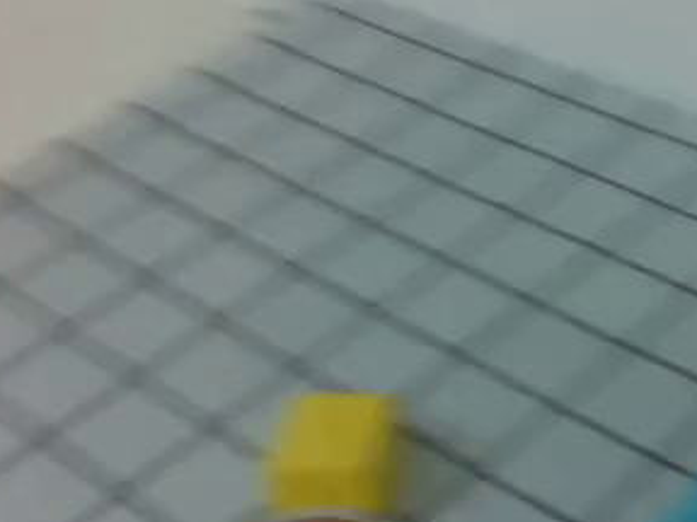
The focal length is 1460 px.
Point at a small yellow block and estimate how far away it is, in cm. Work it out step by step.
Pixel: (335, 460)
Edge pixels: (269, 453), (398, 453)
Size in pixels = 398 - 269 = 129 px
Physical size ~ 4.2 cm
Depth = focal length * physical size / size in pixels = 1460 * 4.2 / 129 = 47.5 cm
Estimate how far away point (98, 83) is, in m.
0.772
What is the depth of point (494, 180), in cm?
64.7
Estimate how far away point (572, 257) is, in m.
0.597
